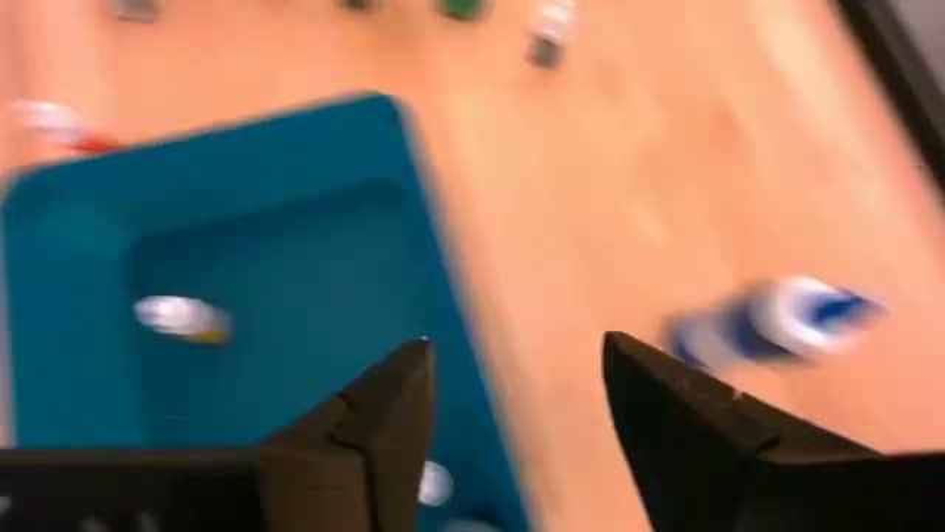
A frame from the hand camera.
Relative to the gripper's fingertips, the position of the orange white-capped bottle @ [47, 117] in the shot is higher.
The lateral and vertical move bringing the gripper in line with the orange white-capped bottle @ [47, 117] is 227 mm left and 43 mm up.
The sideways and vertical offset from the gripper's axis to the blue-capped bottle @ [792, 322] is 114 mm right and 30 mm down.
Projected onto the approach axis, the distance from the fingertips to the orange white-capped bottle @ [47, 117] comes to 156 mm.
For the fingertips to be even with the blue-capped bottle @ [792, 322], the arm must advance 71 mm.
